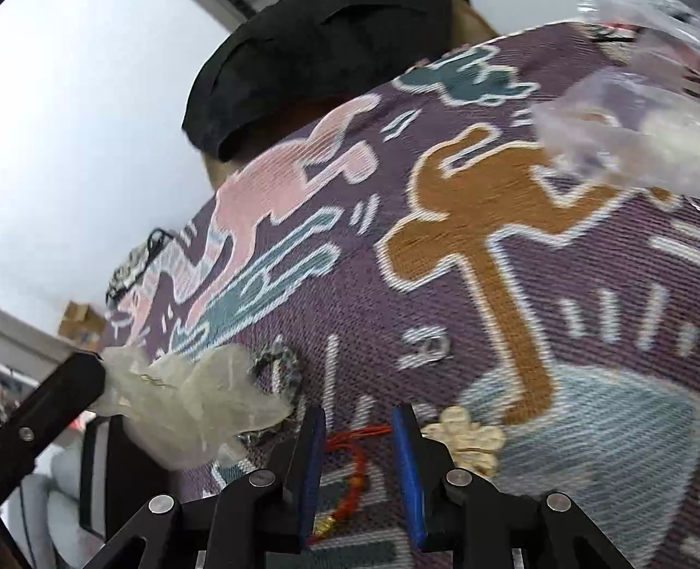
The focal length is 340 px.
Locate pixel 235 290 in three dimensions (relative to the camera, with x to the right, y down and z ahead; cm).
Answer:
(-9.8, 0.4, 27.5)

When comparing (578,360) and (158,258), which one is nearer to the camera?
(578,360)

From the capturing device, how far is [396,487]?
12.4 cm

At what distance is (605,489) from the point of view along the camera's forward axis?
7.7 centimetres

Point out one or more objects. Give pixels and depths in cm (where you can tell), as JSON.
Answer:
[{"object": "pouch", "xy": [197, 402]}, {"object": "patterned cloth", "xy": [512, 260], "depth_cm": 14.7}, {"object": "red cord bracelet", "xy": [356, 482]}, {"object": "dark beaded bracelet", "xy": [281, 364]}, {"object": "pale flower-shaped charm", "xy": [469, 437], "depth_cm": 11.6}]

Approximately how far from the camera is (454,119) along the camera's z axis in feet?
0.73

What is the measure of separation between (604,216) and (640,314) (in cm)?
5.4

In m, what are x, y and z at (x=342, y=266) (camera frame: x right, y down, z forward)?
(-0.005, -0.011, 0.209)

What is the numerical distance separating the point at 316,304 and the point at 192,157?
1598 mm

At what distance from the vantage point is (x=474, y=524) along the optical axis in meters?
0.05

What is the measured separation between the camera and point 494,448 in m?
0.11

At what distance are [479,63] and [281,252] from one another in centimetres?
24.4

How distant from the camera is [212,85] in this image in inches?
17.62

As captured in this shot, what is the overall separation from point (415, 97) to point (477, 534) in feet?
0.99

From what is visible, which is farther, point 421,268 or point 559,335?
point 421,268

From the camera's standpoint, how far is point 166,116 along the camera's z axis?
125.4cm

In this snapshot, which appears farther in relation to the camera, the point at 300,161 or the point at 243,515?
the point at 300,161

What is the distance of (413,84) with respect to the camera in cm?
26.2
